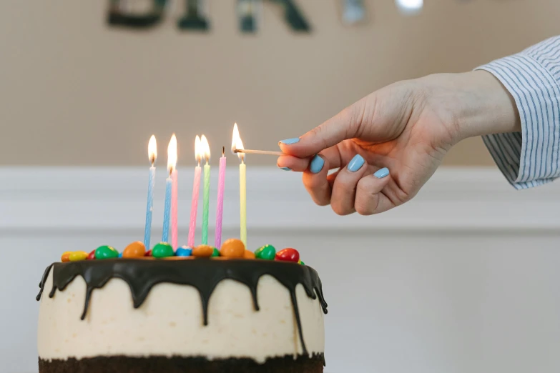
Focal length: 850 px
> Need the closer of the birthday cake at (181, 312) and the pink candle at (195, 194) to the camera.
The birthday cake.
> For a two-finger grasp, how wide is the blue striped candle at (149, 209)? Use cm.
0.5 cm.
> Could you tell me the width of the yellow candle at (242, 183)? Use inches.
0.2 in.
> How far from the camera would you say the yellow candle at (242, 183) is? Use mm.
547 mm.
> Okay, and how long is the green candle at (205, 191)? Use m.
0.069 m.
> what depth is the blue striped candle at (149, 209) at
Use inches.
21.1 in.
